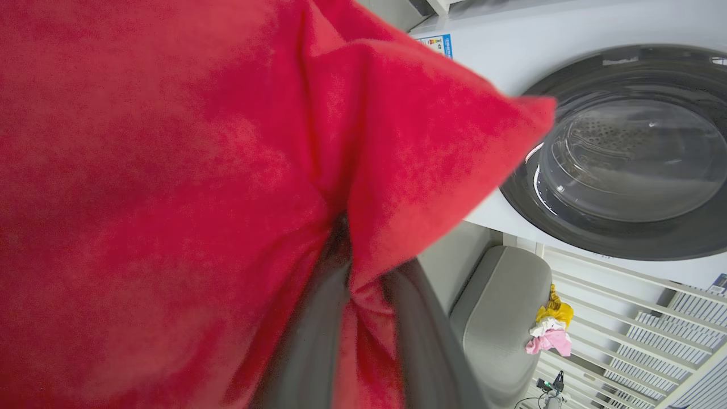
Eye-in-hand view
**Question:** Find the depth of the spot at (659, 25). Report lengths in cm.
**Answer:** 31.3 cm

**Question:** What is the depth value of the spot at (668, 64)? Report lengths in cm.
**Answer:** 31.6 cm

**Question:** Does the gap between the lens and the spot at (644, 25) exceed 60 cm? Reply YES or NO.
**Answer:** NO

**Question:** Estimate the real-world distance between the spot at (668, 64) and the spot at (659, 25). Report lengths in cm.
**Answer:** 4.8 cm

